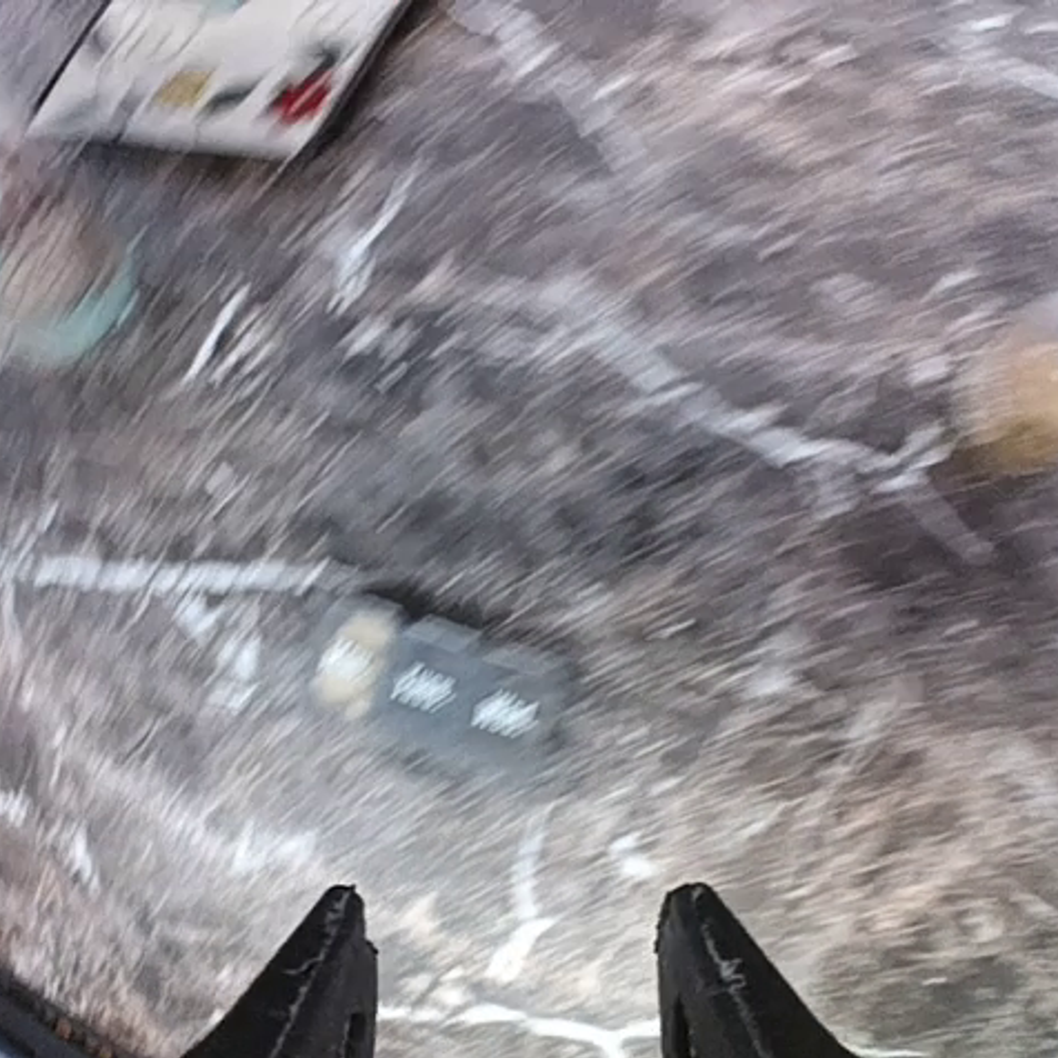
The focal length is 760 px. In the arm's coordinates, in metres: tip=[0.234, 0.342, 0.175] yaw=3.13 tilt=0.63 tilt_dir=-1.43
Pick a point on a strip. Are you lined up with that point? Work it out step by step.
Strip: pixel (441, 679)
Going straight down, the gripper lands at: (572, 769)
Offset right in the image ≈ -0.046 m
Offset up in the image ≈ 0.031 m
Image right, in the arm's axes = (cos(yaw), sin(yaw)) = (cos(3.13), sin(3.13)) = (-1.000, 0.012)
Image up, in the arm's axes = (-sin(yaw), cos(yaw)) = (-0.012, -1.000)
Move = offset right * image right + offset up * image up = -0.046 * (-1.000, 0.012) + 0.031 * (-0.012, -1.000) = (0.046, -0.032) m
Goal = tip + move = (0.234, 0.342) + (0.046, -0.032) = (0.280, 0.310) m
Distance to move = sqrt(0.046^2 + (-0.032)^2) = 0.056 m
Lined up (within 0.02 m)? 0.056 >= 0.02, so no
